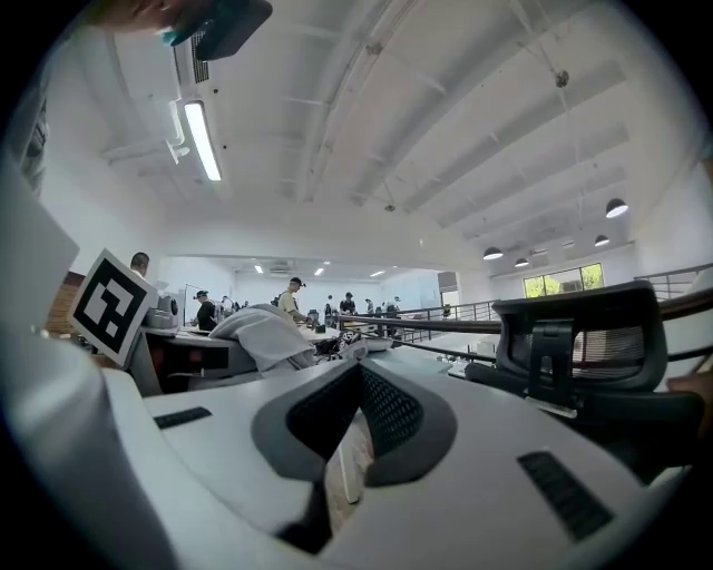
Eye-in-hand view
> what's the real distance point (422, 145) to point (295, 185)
Looks like 9 feet.
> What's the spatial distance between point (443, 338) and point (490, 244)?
It comes to 14 feet.
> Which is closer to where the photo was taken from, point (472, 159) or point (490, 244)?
Point (472, 159) is in front.
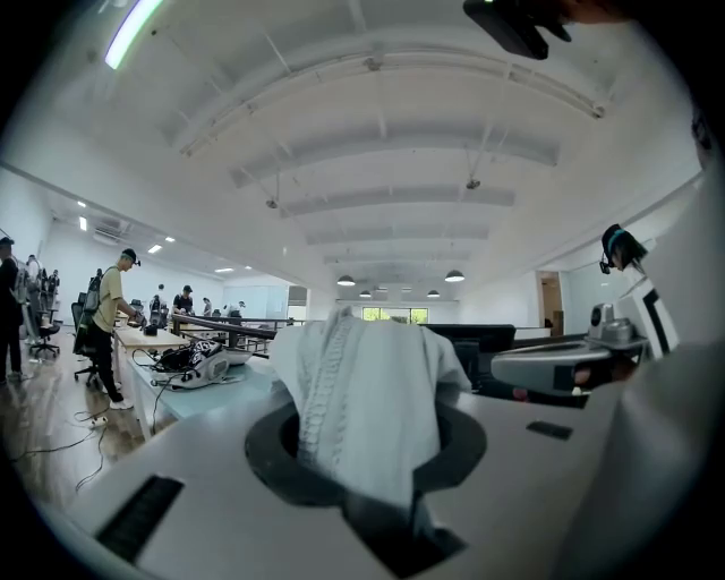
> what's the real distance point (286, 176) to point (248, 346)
Looks like 15 feet.
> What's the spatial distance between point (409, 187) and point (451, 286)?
It comes to 18 feet.
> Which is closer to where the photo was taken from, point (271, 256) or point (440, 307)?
Point (271, 256) is in front.
